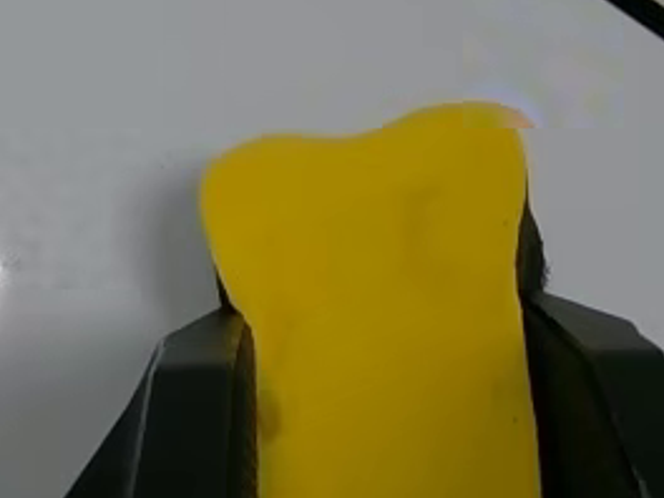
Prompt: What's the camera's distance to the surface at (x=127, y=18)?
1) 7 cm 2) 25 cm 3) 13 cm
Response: 3)

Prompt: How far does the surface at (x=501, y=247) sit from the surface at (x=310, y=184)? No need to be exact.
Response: 2 cm

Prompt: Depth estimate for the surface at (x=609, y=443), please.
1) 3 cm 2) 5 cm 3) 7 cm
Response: 3)

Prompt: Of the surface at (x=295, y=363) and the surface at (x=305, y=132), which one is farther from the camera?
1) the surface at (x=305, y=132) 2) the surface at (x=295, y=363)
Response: 1)

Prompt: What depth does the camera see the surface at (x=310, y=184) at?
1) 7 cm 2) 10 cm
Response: 2)

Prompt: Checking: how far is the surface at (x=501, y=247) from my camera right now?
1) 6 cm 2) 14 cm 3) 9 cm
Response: 3)

